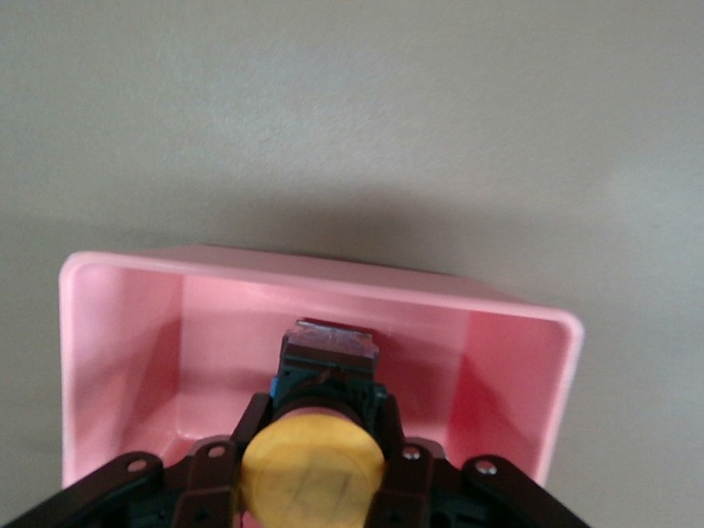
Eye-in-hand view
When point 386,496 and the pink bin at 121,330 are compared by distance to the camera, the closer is point 386,496.
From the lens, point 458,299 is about 121 millimetres away.
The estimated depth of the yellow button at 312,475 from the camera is 112 millimetres.
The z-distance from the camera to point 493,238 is 185 millimetres.
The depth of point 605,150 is 179 millimetres.
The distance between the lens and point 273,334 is 189 millimetres.
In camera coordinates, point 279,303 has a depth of 186 millimetres.
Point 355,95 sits 172 millimetres from the camera.
